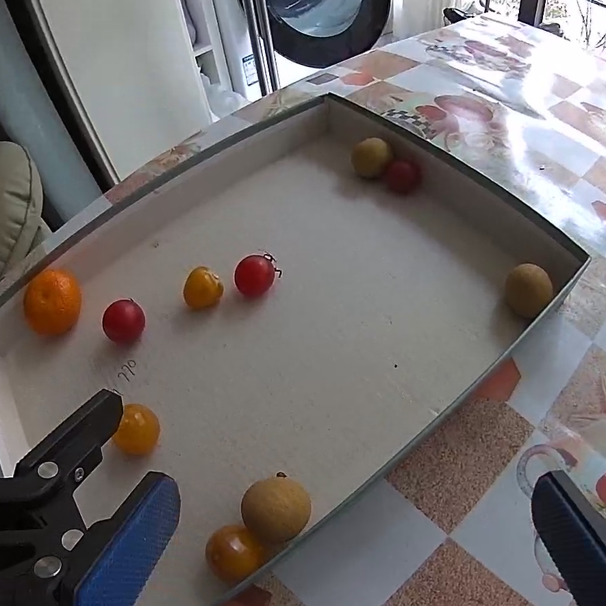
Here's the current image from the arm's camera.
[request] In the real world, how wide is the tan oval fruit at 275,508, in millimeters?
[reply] approx. 25 millimeters
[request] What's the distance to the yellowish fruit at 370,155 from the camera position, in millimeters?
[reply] approx. 238 millimeters
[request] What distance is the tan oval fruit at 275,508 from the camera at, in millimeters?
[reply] approx. 143 millimeters
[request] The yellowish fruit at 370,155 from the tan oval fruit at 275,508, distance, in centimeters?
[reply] approx. 20.6 centimeters
